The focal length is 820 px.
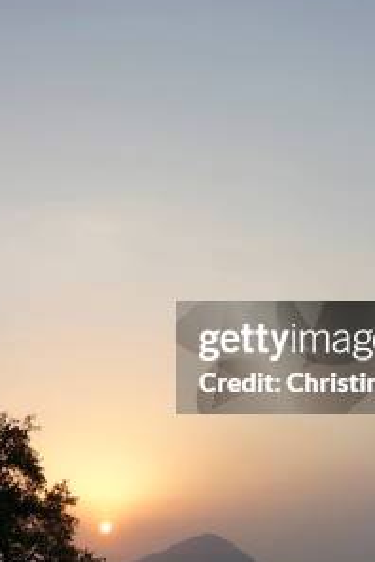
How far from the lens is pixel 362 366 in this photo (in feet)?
53.7

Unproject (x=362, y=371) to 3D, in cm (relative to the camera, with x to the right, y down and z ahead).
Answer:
(344, 178, 1628)

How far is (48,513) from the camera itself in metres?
32.1

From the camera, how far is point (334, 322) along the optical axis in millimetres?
17095

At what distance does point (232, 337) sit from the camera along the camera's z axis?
1848 cm

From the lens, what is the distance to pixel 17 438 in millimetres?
32535

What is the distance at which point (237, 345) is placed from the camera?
18398mm

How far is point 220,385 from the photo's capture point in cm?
1757

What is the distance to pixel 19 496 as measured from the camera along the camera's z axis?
31244mm

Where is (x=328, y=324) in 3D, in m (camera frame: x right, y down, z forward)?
(2.93, 0.91, 17.16)

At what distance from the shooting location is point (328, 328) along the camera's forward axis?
17.1 m
